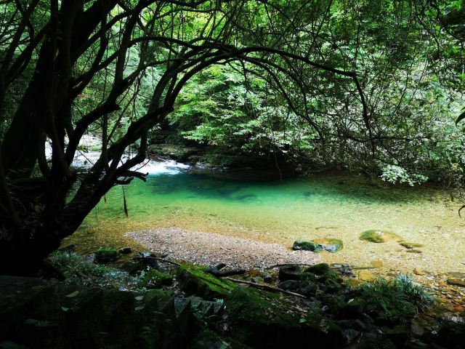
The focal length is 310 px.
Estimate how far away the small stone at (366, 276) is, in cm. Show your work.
Endpoints: (357, 275), (375, 276)
True size ~ 37.3 cm
Size in the image = sqrt((375 - 357)**2 + (276 - 275)**2) = 18 px
Depth = focal length * true size / size in the image = 310 * 37.3 / 18 = 642.4 cm
